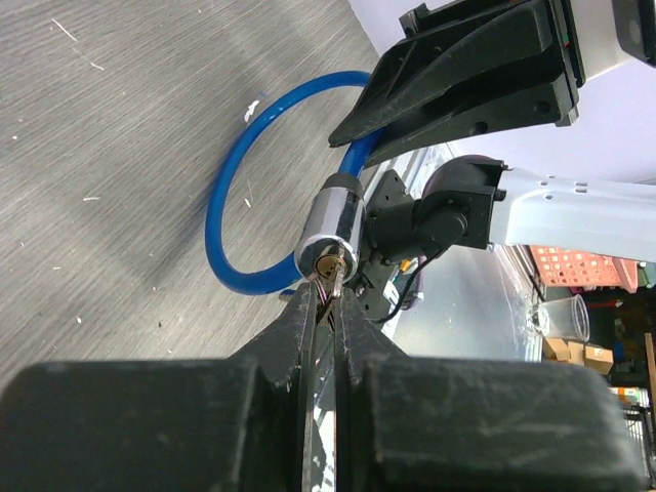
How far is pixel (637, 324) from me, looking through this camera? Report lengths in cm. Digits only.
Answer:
355.2
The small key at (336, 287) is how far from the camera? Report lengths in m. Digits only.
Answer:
0.138
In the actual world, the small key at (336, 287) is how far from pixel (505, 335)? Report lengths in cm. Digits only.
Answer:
68.6
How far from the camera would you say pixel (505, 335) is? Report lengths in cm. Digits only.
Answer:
72.6
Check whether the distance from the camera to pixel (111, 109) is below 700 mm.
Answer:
yep
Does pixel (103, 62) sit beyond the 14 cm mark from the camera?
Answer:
yep
